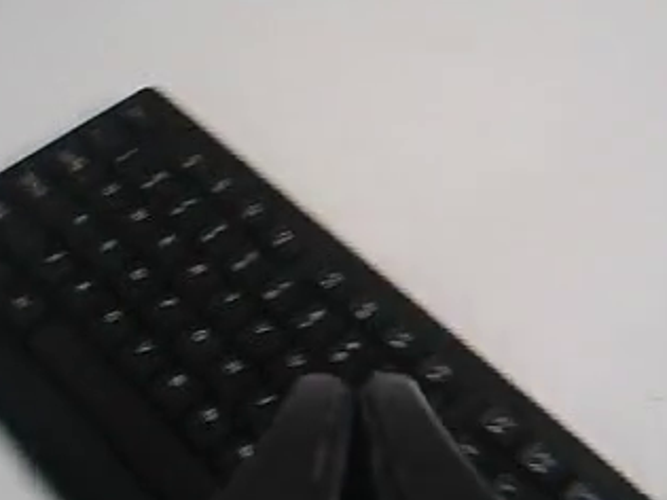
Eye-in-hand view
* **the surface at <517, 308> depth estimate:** 44.3 cm.
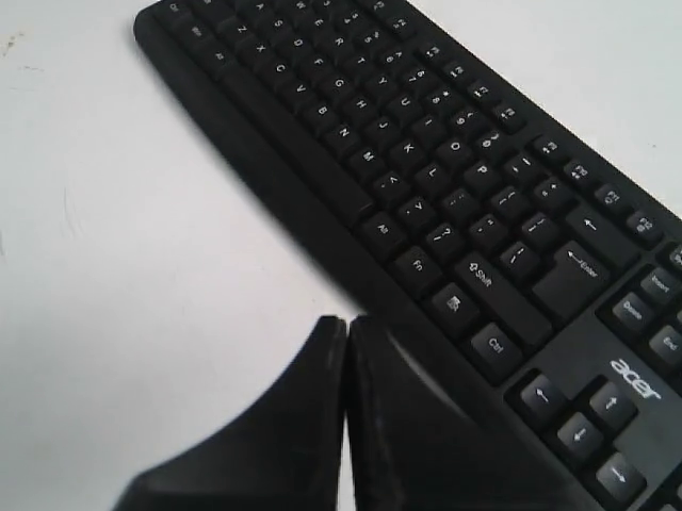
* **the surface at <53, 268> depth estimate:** 25.8 cm.
